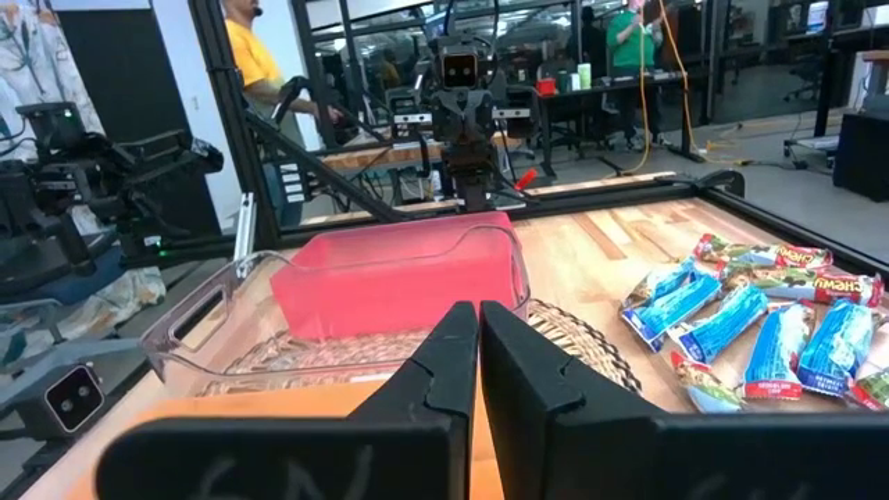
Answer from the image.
In camera coordinates, the pink bin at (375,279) has a depth of 42.6 cm.
Relative to the gripper, the pink bin is on the left.
